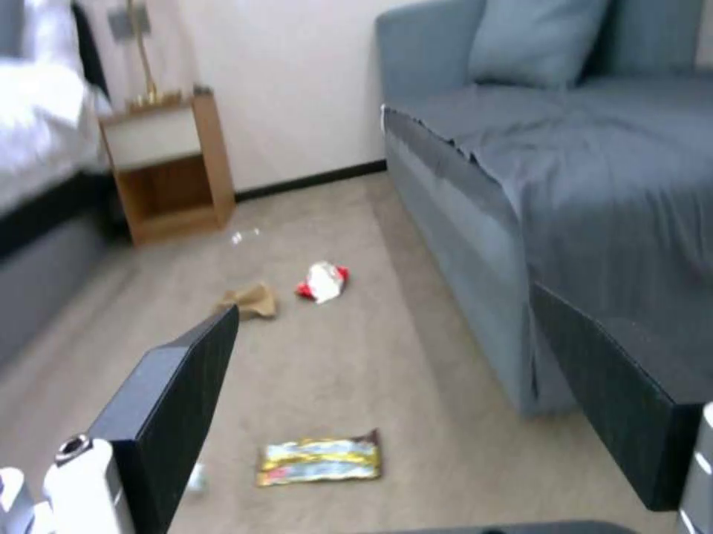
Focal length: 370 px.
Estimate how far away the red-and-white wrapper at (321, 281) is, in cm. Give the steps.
True span ~ 10.3 cm
Endpoints: (308, 275), (342, 290)
Span in the image = sqrt((342 - 308)**2 + (290 - 275)**2) = 37 px
Distance = focal length * true span / span in the image = 370 * 10.3 / 37 = 103.0 cm
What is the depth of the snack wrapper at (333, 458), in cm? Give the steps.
True span ~ 20.5 cm
Endpoints: (258, 468), (380, 453)
Span in the image = sqrt((380 - 258)**2 + (468 - 453)**2) = 123 px
Distance = focal length * true span / span in the image = 370 * 20.5 / 123 = 61.7 cm
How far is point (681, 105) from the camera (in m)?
0.700
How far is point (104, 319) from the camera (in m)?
1.145
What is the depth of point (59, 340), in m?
1.088
